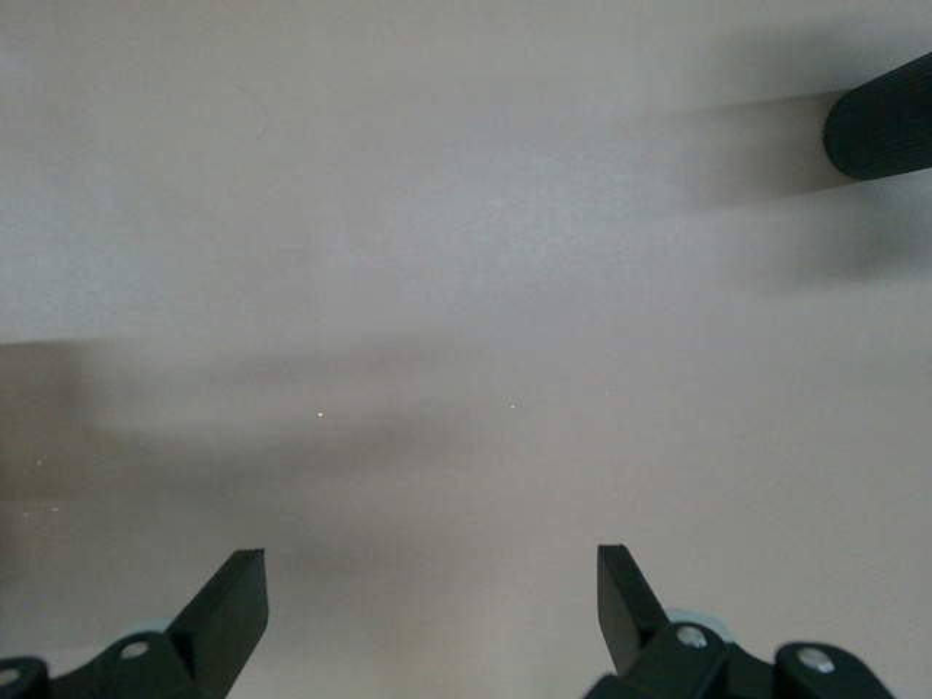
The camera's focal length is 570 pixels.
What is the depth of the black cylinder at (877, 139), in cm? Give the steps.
Real size ≈ 9.1 cm
Endpoints: (877, 77), (877, 178)
Size in pixels = 178 − 77 = 101 px
Depth = focal length × real size / size in pixels = 570 × 9.1 / 101 = 51.4 cm
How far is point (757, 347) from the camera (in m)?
0.609
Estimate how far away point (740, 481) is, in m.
0.628
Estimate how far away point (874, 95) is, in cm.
51.0
